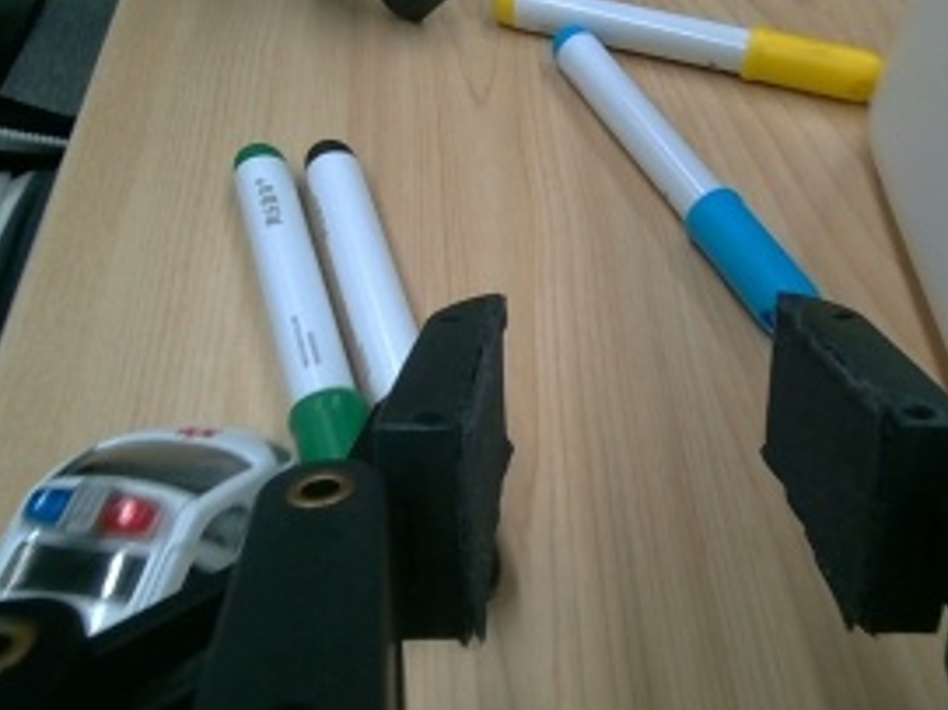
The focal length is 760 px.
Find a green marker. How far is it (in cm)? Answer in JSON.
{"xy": [327, 414], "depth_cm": 16.0}
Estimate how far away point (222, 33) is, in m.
0.262
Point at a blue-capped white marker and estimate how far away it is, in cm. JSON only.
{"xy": [750, 257], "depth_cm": 19.3}
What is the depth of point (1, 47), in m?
1.194
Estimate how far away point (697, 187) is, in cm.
20.7
